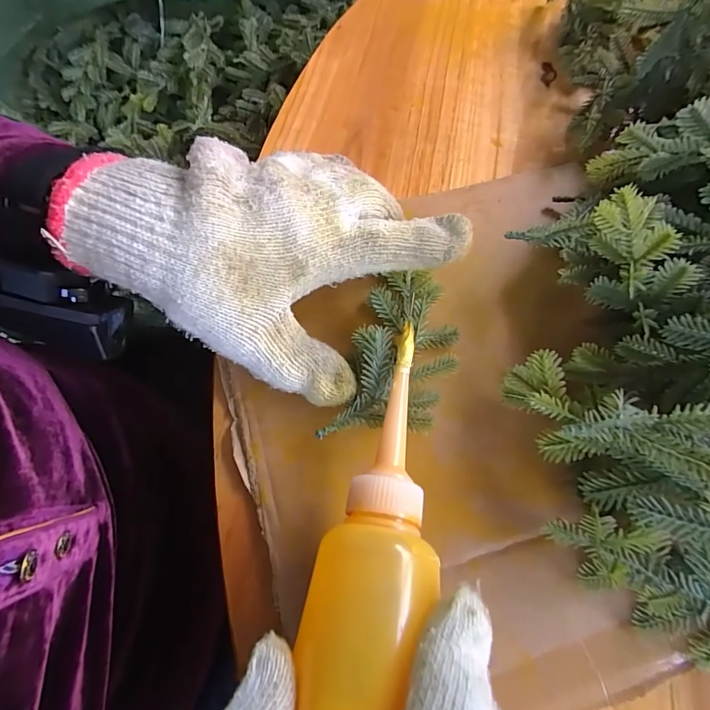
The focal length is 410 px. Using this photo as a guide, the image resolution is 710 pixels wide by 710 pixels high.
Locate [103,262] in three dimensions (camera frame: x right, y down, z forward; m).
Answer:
(-0.105, -0.039, 0.171)

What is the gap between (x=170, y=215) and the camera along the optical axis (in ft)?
0.551

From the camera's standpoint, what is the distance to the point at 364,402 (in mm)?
195

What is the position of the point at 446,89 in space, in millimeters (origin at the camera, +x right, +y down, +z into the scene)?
(72, -207, 320)

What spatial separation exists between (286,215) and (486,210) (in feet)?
0.486

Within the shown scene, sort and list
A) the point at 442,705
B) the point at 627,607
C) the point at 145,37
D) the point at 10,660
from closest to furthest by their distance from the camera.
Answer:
the point at 442,705 < the point at 10,660 < the point at 627,607 < the point at 145,37

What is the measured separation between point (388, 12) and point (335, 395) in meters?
0.353

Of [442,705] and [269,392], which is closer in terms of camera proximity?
[442,705]

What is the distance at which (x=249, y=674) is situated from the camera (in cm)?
12.4

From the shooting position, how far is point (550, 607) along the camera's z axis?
180mm

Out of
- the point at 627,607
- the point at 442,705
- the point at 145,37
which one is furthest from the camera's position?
the point at 145,37

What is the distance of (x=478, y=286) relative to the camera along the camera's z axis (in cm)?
24.4

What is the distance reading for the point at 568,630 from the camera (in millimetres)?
176

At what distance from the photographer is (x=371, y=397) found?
0.196m

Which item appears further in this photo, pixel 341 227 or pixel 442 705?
pixel 341 227

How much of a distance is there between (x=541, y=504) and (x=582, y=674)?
0.219 feet

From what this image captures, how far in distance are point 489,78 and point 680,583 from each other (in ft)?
1.163

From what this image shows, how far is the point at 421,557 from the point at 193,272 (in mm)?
139

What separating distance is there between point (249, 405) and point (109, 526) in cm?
10.9

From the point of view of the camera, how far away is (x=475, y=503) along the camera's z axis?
0.197 m

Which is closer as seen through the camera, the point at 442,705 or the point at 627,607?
the point at 442,705

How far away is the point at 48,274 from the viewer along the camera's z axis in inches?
6.99

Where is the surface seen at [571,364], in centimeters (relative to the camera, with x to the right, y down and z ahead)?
(10.8, 0.5, 20.4)
